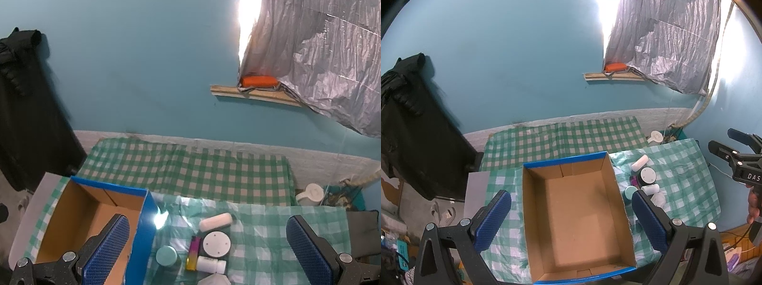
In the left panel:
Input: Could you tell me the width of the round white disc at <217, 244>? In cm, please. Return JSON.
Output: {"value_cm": 5.8}
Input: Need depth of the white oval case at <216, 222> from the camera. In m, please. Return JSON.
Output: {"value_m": 0.397}
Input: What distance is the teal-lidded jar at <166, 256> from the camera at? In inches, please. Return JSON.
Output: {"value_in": 12.7}
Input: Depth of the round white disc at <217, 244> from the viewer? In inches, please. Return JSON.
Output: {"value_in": 14.7}
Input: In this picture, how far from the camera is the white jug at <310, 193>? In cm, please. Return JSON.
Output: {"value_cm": 96.1}
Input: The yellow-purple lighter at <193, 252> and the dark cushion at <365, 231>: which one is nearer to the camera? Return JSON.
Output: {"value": "yellow-purple lighter"}
